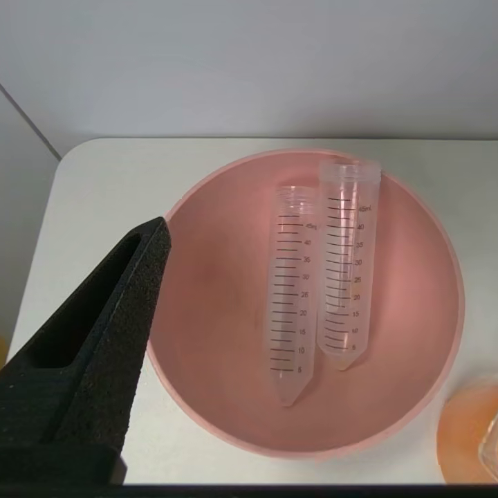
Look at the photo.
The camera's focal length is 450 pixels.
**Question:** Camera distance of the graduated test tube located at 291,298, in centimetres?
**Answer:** Its depth is about 23.8 centimetres.

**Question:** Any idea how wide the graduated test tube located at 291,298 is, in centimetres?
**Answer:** It's about 2.7 centimetres across.

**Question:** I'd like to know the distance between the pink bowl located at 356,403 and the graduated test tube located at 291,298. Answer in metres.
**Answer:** It comes to 0.063 metres.

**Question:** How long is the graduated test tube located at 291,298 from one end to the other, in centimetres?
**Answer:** Approximately 12.0 centimetres.

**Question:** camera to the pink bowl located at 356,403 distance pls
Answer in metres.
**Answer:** The camera is 0.226 metres from the pink bowl located at 356,403.

